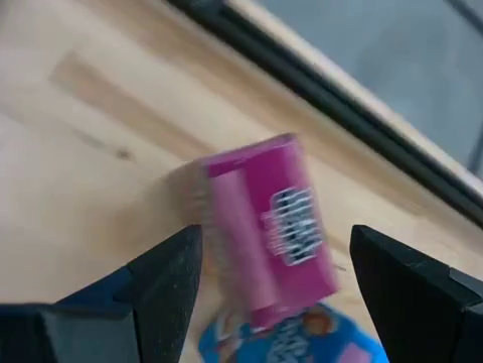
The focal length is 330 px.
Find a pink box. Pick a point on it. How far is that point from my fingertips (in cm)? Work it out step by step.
Where the fingertips would meet: at (282, 241), depth ~ 11.0 cm
Pink box: at (262, 215), depth ~ 13.2 cm
Forward = object depth - fingertip depth = 13.2 - 11.0 = 2.2 cm
Right of the fingertips ~ -0.6 cm
Down from the fingertips ~ -0.7 cm
Total distance = sqrt(forward**2 + right**2 + down**2) = sqrt(2.2**2 + (-0.6)**2 + (-0.7)**2) = 2.4 cm
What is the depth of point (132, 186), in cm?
23.2
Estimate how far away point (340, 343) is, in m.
0.151
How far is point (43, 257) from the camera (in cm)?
21.3
